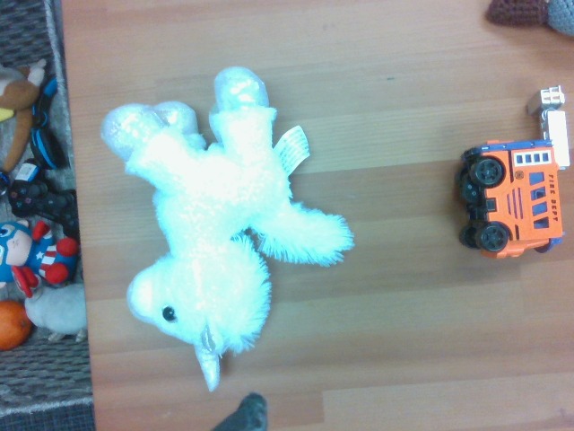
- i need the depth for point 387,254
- Point 387,254 sits about 432mm away.
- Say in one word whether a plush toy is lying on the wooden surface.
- Yes
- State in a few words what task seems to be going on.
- Picking up or sorting toys
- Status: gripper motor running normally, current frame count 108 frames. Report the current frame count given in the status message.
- The current frame count is 108 frames.
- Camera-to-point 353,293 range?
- It's 432mm away.
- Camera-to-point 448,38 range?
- Depth: 435mm.
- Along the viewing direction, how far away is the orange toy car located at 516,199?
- That's 380mm.
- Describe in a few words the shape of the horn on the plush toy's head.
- A narrow, pointed cone
